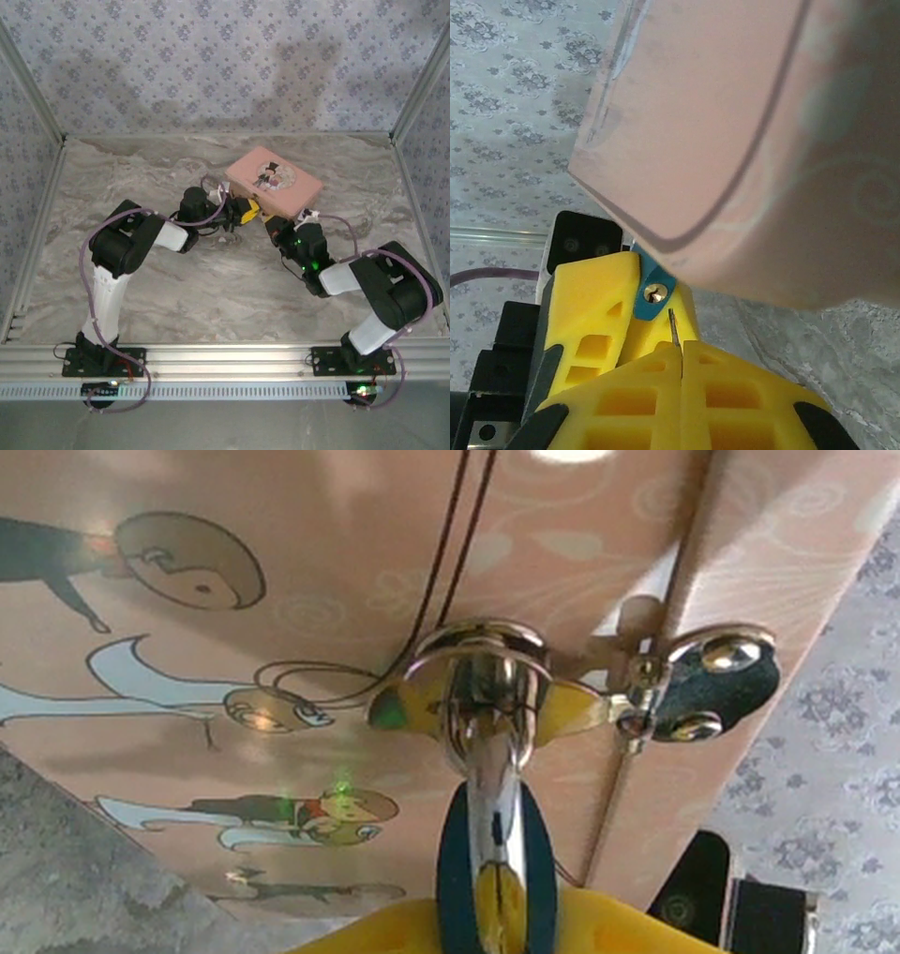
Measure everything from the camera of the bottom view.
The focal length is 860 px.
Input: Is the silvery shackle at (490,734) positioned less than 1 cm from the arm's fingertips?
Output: No
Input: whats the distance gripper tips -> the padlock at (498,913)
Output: The padlock at (498,913) lies roughly 21 mm from the fingertips.
